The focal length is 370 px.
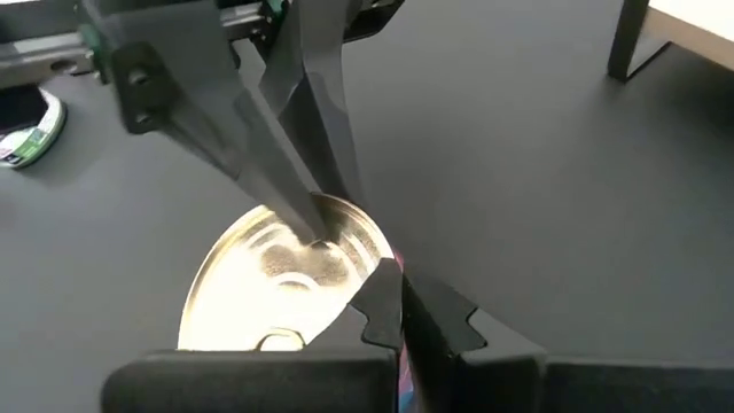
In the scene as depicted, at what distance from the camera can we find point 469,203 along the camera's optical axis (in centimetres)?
19.3

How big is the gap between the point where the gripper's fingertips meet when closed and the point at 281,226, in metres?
0.05

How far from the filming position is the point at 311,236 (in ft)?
0.42

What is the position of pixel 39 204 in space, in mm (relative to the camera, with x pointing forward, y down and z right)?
(322, -3, -288)

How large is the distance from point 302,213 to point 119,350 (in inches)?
7.60

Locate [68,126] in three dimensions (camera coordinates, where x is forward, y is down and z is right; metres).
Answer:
(0.355, -0.078, -0.290)

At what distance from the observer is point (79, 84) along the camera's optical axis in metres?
0.38

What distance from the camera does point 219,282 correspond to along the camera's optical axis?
0.14 metres

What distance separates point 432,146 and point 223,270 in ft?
0.43

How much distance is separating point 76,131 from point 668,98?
45.5 centimetres

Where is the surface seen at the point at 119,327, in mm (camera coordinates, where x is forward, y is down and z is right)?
(240, 78, -162)

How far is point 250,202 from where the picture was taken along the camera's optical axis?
0.24m

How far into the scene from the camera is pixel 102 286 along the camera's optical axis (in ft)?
0.85

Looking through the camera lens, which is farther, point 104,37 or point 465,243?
point 465,243

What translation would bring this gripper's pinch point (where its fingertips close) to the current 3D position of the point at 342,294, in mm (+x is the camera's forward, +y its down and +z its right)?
(12, 10, -19)

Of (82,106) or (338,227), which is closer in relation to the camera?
(338,227)

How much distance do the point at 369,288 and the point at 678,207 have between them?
0.16 meters

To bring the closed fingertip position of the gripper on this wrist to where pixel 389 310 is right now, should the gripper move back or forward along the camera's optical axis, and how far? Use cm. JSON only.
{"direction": "back", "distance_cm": 3.6}

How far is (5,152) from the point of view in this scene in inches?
12.95

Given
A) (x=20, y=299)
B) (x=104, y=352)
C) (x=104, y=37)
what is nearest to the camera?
(x=104, y=37)

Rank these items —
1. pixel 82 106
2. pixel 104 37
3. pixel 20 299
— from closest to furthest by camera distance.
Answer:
pixel 104 37
pixel 20 299
pixel 82 106

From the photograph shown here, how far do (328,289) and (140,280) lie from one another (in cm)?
19.0

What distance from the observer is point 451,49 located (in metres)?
0.23

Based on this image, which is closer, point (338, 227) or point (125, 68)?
point (125, 68)

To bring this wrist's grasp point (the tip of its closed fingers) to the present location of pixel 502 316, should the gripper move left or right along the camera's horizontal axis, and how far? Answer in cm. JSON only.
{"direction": "right", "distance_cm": 5.0}

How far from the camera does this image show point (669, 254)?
155 mm

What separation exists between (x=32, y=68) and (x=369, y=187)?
0.495 feet
